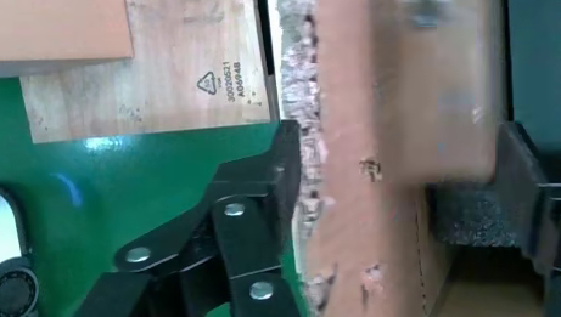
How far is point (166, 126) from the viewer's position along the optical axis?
1211 millimetres

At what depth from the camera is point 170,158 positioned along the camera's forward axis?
4.204ft

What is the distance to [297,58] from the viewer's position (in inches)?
8.14

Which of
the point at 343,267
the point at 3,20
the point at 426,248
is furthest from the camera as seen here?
the point at 3,20

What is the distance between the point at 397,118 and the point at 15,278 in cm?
148.3

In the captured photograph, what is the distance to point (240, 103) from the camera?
109.7cm

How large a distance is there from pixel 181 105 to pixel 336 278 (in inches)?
39.08

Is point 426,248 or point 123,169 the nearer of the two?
point 426,248

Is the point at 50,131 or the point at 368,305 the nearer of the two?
the point at 368,305

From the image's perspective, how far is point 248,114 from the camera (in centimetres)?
109.5

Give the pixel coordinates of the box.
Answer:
(425, 15)

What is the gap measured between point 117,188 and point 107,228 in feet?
0.419

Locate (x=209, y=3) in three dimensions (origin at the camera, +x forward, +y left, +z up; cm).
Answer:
(107.1, 13.7, 30.9)

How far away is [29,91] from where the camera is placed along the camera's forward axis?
1400mm

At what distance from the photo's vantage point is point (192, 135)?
4.034ft

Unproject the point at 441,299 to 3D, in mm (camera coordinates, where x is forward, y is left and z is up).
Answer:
(364, -113, -100)

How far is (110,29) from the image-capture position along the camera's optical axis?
3.703ft
